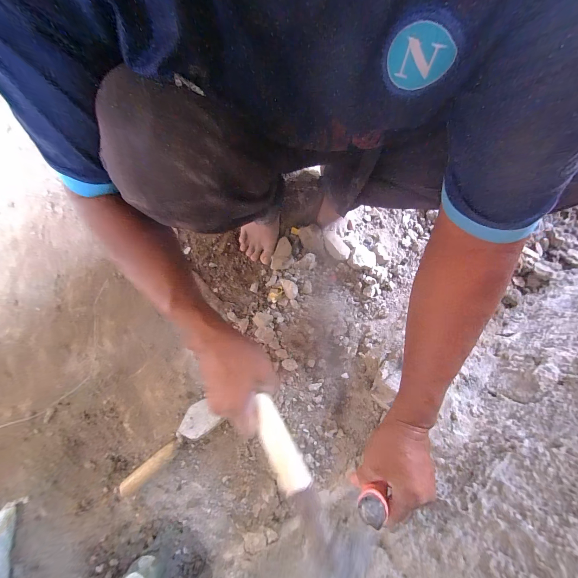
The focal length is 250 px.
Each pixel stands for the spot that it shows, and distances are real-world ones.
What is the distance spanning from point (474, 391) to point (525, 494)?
0.742 ft

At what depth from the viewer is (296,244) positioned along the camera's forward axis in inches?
24.99

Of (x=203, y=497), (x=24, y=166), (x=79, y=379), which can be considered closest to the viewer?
(x=203, y=497)

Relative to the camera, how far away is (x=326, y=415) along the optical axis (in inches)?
20.68

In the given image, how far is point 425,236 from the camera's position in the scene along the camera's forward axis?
2.148 feet

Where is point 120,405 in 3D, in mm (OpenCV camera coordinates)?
(-360, 248, 528)

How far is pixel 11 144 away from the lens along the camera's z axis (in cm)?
62.4

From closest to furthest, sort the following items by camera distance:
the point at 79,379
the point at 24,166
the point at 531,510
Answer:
1. the point at 531,510
2. the point at 79,379
3. the point at 24,166

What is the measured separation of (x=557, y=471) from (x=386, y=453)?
0.587 ft

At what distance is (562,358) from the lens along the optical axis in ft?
1.336

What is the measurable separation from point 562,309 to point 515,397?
0.289 meters

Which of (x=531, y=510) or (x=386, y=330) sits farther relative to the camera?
(x=386, y=330)

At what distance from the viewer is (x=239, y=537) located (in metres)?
0.444

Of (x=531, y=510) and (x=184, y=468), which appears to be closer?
(x=531, y=510)

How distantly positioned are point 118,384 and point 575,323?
3.033ft

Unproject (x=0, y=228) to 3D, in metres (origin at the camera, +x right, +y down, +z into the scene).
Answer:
(-0.694, -0.147, 0.597)

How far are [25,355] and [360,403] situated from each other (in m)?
0.740

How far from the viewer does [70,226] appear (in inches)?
24.38

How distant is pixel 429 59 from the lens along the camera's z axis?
181mm

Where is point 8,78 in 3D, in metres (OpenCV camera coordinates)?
(-0.209, -0.156, 0.184)

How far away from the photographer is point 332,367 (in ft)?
1.833

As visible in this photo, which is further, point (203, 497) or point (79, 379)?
point (79, 379)

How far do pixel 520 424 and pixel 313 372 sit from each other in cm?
34.4
